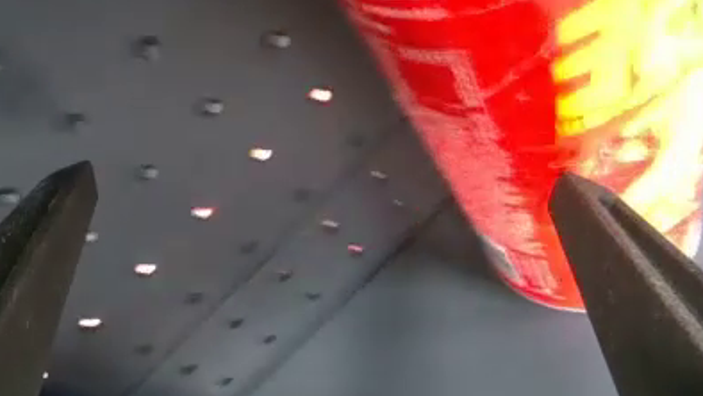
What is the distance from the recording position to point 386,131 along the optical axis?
0.190 metres

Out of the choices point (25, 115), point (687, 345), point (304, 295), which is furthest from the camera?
point (304, 295)

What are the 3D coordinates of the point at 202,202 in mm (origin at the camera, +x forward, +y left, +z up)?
(163, 42, -1)

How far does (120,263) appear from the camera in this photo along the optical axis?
157 millimetres

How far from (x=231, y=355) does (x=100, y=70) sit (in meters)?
0.121

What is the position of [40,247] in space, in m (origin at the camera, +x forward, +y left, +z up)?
(0.091, 0.052, -0.008)

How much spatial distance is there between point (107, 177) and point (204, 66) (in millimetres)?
36

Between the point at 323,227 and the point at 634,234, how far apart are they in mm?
107

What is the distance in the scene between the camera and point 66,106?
124 mm

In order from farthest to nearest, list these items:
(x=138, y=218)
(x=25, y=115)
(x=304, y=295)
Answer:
1. (x=304, y=295)
2. (x=138, y=218)
3. (x=25, y=115)

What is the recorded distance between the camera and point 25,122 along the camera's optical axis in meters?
0.120

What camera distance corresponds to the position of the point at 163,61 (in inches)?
5.21

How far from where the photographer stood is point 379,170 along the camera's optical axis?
198mm

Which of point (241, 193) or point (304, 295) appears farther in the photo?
point (304, 295)

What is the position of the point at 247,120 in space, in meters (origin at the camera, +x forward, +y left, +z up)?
(0.156, 0.028, 0.021)

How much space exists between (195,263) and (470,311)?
9.4 cm

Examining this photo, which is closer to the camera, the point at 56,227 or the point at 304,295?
the point at 56,227

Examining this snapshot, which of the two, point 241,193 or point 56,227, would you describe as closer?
point 56,227

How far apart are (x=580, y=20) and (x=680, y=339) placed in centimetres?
5.1

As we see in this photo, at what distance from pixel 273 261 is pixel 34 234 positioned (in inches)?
4.17

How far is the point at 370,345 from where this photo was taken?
21.3 centimetres

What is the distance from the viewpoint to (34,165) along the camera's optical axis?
12.7 cm

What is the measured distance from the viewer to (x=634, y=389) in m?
0.101
